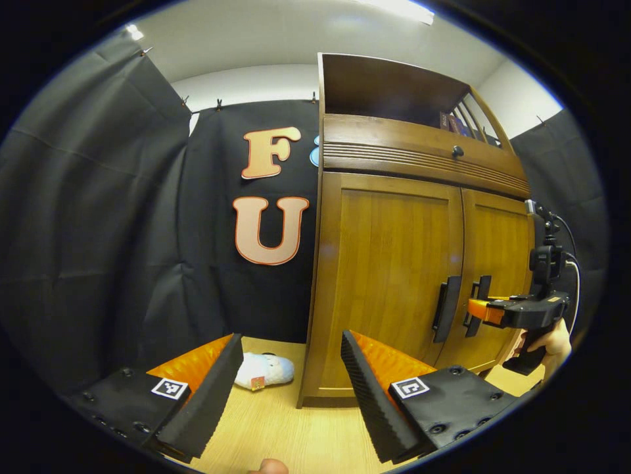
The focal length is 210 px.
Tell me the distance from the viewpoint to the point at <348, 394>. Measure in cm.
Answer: 34.2
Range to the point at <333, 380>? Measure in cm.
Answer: 35.2
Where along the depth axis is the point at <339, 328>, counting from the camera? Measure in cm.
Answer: 35.7
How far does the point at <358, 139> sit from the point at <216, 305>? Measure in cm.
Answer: 92.0
